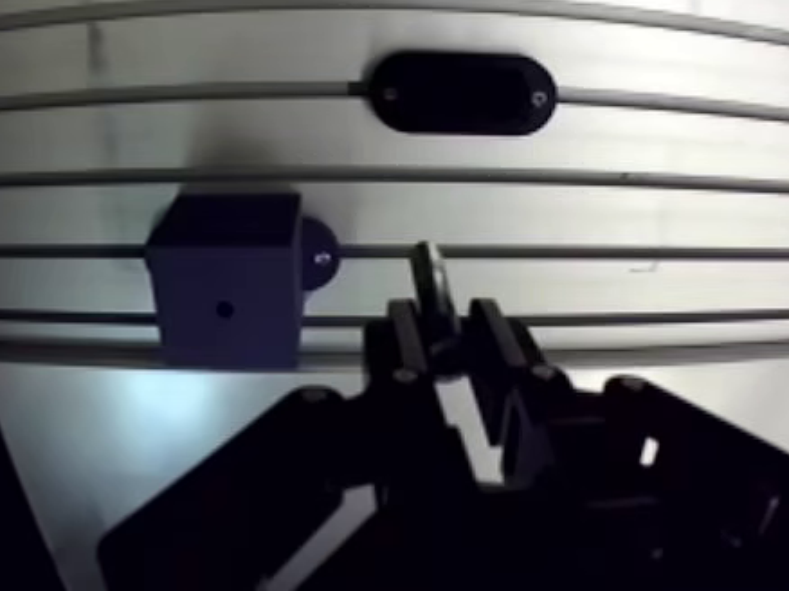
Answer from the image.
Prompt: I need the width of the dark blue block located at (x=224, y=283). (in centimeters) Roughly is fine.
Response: approximately 8 centimeters

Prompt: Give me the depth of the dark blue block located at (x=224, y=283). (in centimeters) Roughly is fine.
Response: approximately 35 centimeters

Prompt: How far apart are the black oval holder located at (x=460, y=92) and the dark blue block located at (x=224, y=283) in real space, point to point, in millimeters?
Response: approximately 161 millimeters

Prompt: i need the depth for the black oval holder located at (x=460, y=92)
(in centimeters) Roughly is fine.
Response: approximately 36 centimeters

